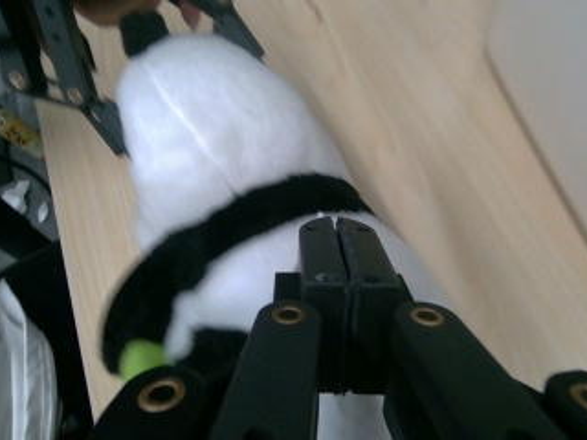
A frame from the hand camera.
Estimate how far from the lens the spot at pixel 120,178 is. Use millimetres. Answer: About 315 mm.
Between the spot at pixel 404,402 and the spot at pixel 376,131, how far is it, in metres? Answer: That's roughly 0.25 m.
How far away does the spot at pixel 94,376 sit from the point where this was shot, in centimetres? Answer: 26 cm from the camera.
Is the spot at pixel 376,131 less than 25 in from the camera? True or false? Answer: true
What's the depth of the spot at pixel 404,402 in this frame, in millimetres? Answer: Roughly 68 mm from the viewpoint.
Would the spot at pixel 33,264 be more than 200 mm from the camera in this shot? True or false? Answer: true
